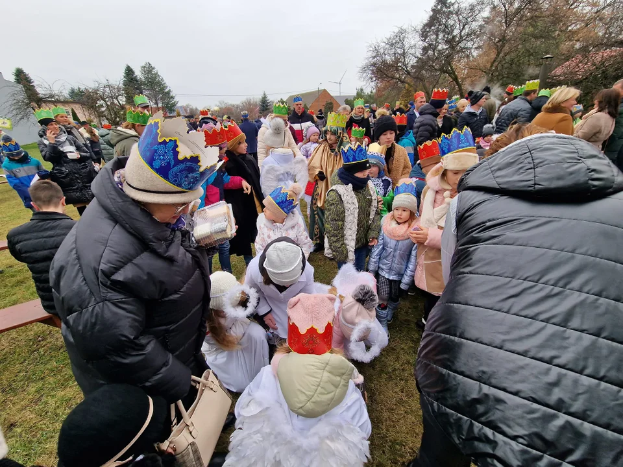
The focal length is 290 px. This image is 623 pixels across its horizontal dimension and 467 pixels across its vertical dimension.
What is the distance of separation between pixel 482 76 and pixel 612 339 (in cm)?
2501

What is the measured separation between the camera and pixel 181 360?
1540 mm

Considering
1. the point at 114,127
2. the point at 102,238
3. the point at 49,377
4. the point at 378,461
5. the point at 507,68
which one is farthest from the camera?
the point at 507,68

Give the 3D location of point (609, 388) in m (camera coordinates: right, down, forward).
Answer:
(0.85, 0.44, 0.83)

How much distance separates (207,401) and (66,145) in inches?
215

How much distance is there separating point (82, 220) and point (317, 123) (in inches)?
402

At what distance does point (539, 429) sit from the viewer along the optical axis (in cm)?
86

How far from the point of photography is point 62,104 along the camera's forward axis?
25703 millimetres

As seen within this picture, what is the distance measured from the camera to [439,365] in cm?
111

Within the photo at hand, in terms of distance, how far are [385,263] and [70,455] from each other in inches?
103

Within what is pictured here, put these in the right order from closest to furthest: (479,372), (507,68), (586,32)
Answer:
(479,372), (586,32), (507,68)

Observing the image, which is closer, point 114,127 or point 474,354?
point 474,354

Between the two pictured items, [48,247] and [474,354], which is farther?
[48,247]

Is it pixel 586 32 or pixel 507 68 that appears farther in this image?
pixel 507 68

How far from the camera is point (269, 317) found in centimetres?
246

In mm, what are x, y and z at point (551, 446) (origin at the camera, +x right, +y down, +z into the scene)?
(700, 620, 841)

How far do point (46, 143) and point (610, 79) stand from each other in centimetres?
1792

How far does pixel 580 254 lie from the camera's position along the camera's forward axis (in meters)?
0.96

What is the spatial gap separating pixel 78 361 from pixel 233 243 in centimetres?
259

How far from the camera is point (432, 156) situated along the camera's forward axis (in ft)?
10.8

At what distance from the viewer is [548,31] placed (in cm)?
1730

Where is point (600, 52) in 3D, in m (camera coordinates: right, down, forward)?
(11.59, -7.25, 11.59)

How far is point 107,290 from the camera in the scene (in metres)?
1.14
